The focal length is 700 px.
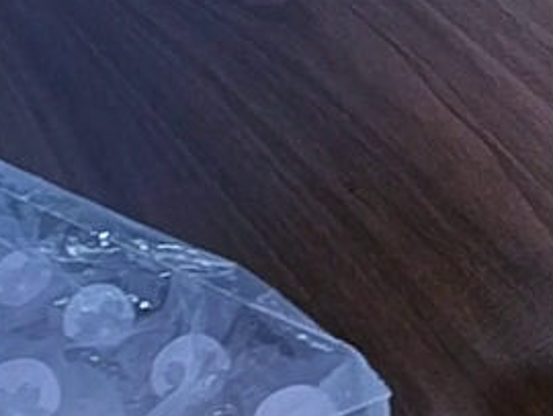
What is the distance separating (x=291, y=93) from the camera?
346 millimetres

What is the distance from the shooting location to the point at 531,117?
11.30 inches

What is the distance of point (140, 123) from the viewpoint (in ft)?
1.257

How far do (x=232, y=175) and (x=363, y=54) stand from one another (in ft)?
0.289

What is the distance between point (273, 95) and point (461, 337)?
0.507ft

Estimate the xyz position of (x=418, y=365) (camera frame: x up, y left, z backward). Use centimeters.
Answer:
(-6.2, -5.8, -27.1)

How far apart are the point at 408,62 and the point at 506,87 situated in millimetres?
50

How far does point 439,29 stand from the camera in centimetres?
32.2

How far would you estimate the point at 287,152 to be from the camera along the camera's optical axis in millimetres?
334

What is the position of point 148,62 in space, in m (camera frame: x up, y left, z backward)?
(0.086, 0.074, -0.398)

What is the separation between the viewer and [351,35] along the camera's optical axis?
13.48 inches

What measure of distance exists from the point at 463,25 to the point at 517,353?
0.501 feet

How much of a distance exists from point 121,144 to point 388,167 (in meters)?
0.157

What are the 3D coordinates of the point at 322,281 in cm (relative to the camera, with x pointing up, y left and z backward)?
(-3.2, -2.0, -30.2)

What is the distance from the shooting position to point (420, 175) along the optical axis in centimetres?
30.1

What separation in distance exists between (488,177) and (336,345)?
0.312 ft

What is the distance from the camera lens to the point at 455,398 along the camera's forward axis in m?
0.260

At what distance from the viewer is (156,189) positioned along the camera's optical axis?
36.0cm
